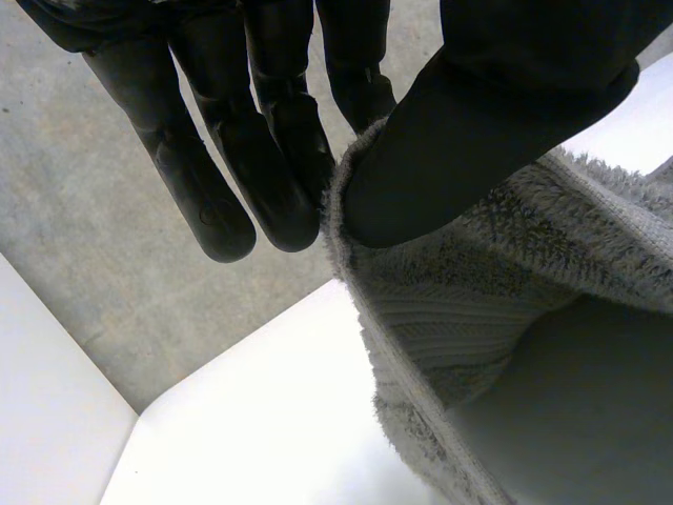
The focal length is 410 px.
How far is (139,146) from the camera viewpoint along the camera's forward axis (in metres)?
0.62

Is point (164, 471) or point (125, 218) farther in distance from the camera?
point (125, 218)

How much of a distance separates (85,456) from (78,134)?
44.0 centimetres

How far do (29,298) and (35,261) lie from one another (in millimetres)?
56

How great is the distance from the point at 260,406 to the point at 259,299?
0.23 metres

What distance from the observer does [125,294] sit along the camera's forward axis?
25.32 inches

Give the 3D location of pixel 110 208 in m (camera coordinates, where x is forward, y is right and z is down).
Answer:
(0.623, -0.344, -0.072)

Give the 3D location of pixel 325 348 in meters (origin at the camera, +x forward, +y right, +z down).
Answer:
(0.531, -0.016, 0.119)

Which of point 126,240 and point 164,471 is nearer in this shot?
point 164,471

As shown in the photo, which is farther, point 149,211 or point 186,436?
point 149,211

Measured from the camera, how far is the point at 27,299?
583 millimetres

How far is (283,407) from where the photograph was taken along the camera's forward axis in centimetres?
46.4

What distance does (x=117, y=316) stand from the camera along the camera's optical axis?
64.4 cm

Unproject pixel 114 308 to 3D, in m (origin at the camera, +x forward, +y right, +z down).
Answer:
(0.641, -0.349, 0.083)

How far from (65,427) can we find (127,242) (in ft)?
0.88

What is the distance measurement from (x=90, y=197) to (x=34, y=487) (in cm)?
38.5

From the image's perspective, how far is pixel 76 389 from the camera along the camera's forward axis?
556 mm

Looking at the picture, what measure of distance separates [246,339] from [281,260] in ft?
0.47

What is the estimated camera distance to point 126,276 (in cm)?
64.0

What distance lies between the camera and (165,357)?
0.67m

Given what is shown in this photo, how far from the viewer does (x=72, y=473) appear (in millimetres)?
458
